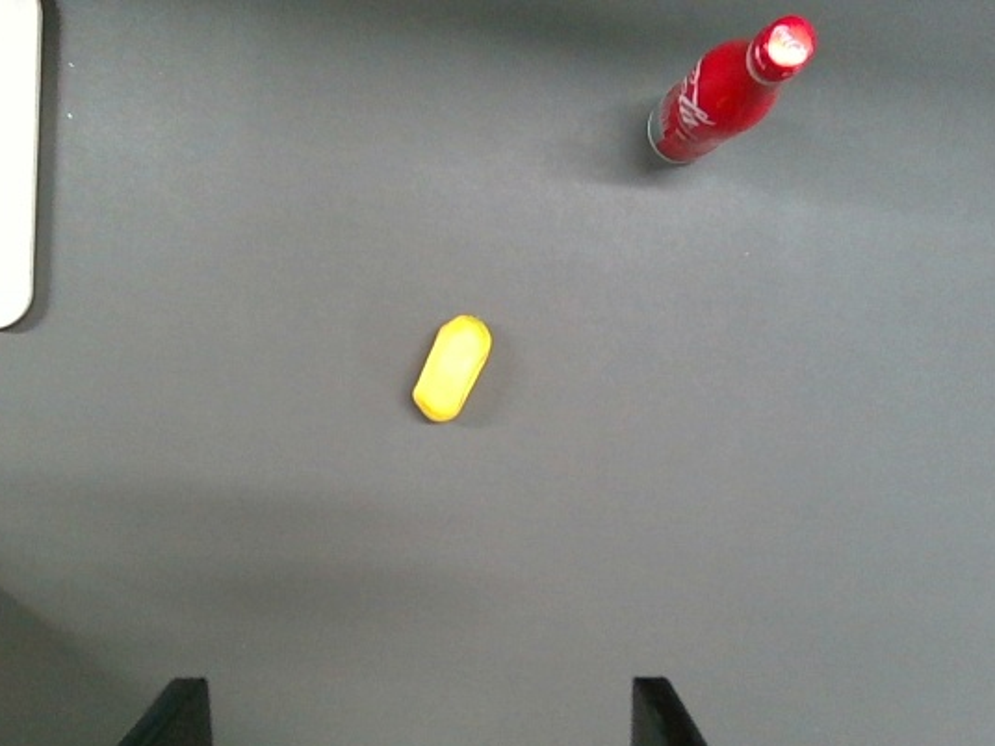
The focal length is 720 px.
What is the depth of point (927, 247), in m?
0.552
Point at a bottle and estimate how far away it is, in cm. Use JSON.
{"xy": [728, 93], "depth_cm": 40.4}
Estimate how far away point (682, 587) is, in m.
0.608
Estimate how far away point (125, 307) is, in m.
0.558
